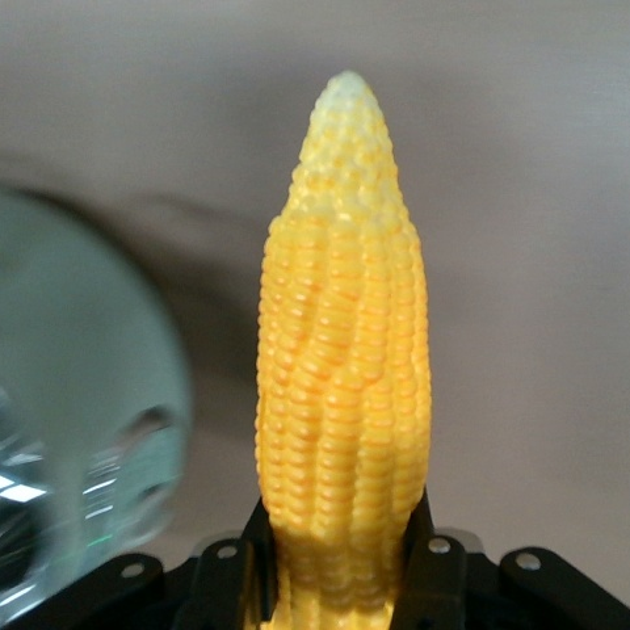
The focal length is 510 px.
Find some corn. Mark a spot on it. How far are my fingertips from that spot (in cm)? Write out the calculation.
Where the fingertips would meet: at (346, 502), depth ≈ 16.4 cm
Corn: at (343, 361), depth ≈ 12.5 cm
Ahead = object depth - fingertip depth = 12.5 - 16.4 = -3.9 cm
Right of the fingertips ≈ 0.2 cm
Down from the fingertips ≈ -4.9 cm
Straight-line distance = sqrt(ahead^2 + right^2 + down^2) = sqrt((-3.9)^2 + 0.2^2 + (-4.9)^2) = 6.3 cm
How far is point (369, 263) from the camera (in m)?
0.123
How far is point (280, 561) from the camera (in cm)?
13.5
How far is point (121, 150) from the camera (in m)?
0.303
